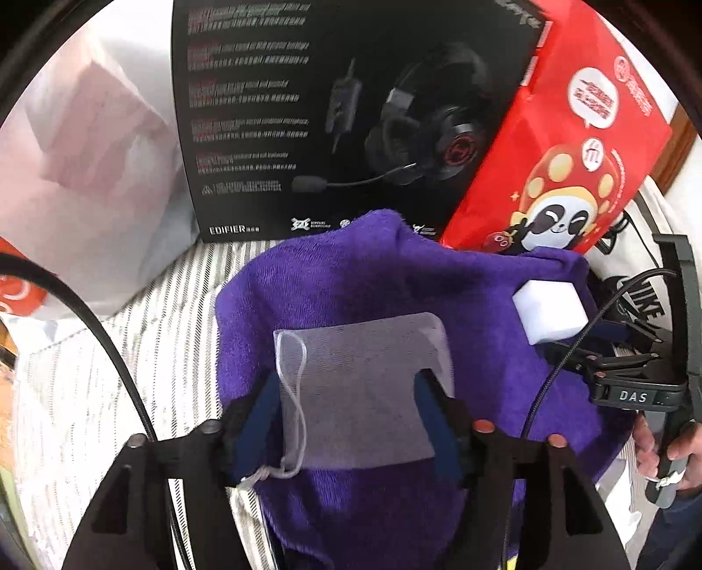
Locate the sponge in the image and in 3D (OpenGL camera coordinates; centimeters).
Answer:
[551, 314], at (17.1, -0.8, -17.9)

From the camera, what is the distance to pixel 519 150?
5.60 inches

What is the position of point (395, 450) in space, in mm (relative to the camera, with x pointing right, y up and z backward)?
(28, -83, -135)

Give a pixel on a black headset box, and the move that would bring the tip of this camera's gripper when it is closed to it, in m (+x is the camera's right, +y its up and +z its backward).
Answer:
(342,110), offset (-0.002, 0.144, 0.008)

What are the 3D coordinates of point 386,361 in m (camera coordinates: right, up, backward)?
(0.023, -0.033, -0.154)

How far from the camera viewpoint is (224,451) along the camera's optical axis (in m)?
0.067

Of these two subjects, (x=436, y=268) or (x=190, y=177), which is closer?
(x=190, y=177)

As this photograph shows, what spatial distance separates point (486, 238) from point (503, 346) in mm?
97

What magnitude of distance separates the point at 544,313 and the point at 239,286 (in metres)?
0.226

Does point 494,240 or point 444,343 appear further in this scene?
point 494,240

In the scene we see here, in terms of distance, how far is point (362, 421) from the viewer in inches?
5.46

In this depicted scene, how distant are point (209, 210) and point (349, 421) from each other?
6.54 inches

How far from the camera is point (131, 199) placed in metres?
0.113

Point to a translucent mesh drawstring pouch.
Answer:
(364, 390)

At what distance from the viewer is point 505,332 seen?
0.195 m

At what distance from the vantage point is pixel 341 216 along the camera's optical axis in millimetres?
194

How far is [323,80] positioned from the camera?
0.105 m

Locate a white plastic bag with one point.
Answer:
[87,176]

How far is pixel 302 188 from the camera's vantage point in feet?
0.548

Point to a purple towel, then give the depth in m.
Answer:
(360, 290), 0.158 m

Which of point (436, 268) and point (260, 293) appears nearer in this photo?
point (260, 293)

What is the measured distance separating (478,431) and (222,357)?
0.116m
